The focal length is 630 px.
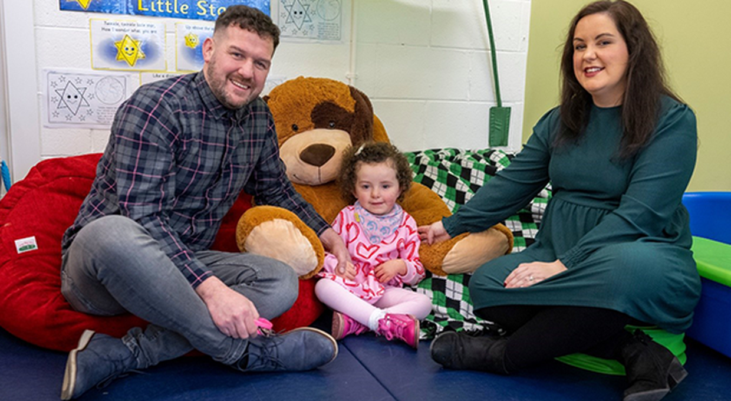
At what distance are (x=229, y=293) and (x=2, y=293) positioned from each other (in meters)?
0.60

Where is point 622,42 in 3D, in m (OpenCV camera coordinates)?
(0.57, -0.35, 1.39)

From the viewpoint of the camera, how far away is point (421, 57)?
244cm

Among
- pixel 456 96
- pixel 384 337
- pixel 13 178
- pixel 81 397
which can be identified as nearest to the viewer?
pixel 81 397

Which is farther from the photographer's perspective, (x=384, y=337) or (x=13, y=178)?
(x=13, y=178)

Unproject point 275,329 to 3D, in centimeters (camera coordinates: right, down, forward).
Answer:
(-23, 32, 157)

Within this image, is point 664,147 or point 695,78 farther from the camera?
point 695,78

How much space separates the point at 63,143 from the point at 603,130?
1633mm

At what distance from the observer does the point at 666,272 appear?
129 centimetres

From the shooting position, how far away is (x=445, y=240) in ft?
5.90

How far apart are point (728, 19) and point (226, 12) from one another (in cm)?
166

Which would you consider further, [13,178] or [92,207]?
[13,178]

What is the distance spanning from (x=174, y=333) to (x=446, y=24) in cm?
165

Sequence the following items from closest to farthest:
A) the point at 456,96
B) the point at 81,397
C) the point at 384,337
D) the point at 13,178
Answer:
the point at 81,397 < the point at 384,337 < the point at 13,178 < the point at 456,96

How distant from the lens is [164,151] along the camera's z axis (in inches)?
52.7

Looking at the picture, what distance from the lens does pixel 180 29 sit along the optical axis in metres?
2.07

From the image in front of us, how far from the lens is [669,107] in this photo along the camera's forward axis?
1387 millimetres

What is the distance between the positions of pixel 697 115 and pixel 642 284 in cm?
123

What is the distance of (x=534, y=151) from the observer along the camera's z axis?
164 cm

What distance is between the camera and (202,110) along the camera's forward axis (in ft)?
4.70

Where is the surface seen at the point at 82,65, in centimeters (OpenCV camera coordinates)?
(-90, -43, 199)

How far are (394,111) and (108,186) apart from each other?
127 cm

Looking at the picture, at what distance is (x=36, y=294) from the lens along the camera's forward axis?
1.45m
